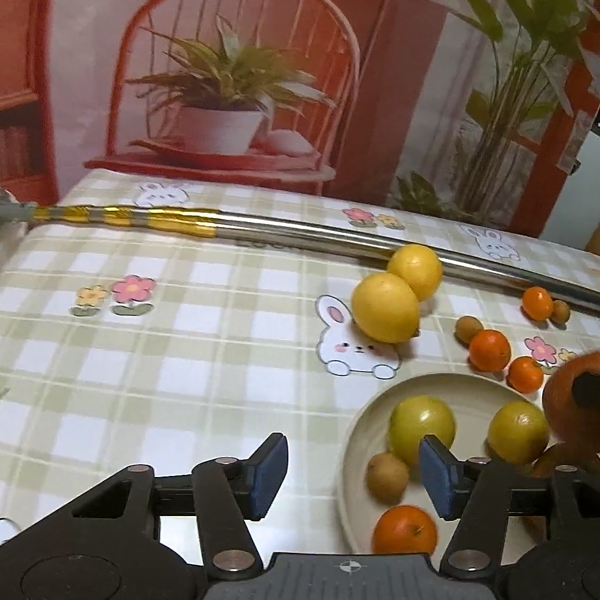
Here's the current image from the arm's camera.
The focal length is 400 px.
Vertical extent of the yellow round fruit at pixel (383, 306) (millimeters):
52
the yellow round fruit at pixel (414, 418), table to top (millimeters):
48
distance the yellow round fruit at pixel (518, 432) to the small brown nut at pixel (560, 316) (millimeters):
235
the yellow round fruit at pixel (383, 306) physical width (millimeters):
56
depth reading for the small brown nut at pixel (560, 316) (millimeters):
432
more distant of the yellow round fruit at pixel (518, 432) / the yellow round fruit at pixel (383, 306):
yellow round fruit at pixel (383, 306)
